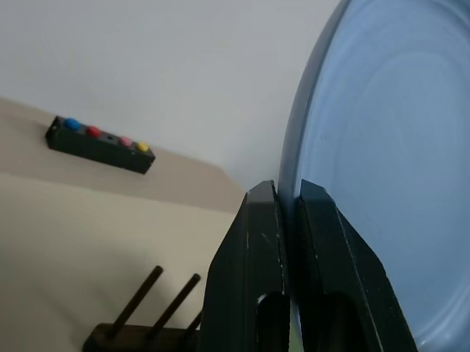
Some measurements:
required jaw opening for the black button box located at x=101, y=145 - 5 centimetres
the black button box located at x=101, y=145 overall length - 17 centimetres
